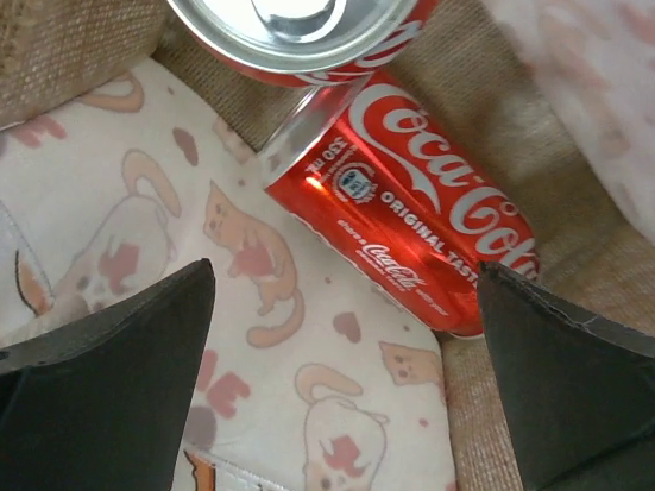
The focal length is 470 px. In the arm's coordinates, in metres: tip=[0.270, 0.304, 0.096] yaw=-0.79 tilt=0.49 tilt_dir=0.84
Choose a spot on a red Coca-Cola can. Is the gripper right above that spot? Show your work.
Red Coca-Cola can: at (403, 218)
Where the gripper would land: (345, 248)
Offset right in the picture ≈ 0.021 m
Offset up in the picture ≈ 0.013 m
Picture right, in the arm's axes = (cos(yaw), sin(yaw)) = (cos(-0.79), sin(-0.79)) = (0.704, -0.710)
Picture up, in the arm's axes = (-sin(yaw), cos(yaw)) = (0.710, 0.704)
Move = offset right * picture right + offset up * picture up = 0.021 * (0.704, -0.710) + 0.013 * (0.710, 0.704) = (0.024, -0.006) m
New position = tip + move = (0.270, 0.304) + (0.024, -0.006) = (0.294, 0.298) m
Length of the move = sqrt(0.024^2 + (-0.006)^2) = 0.025 m
Lined up (within 0.02 m)? 0.025 >= 0.02, so no
